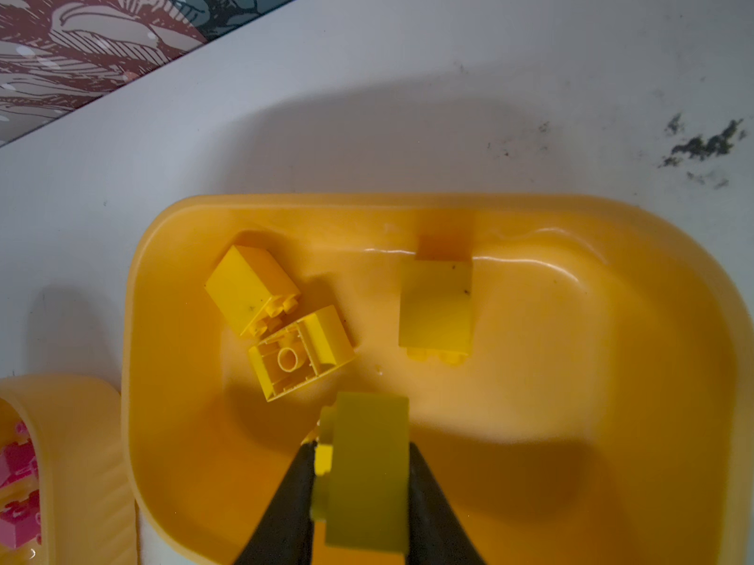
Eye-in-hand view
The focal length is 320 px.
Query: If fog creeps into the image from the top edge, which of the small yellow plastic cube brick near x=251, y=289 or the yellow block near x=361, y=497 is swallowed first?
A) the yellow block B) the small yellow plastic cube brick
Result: B
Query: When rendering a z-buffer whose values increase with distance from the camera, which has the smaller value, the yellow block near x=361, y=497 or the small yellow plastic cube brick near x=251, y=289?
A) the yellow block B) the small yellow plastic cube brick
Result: A
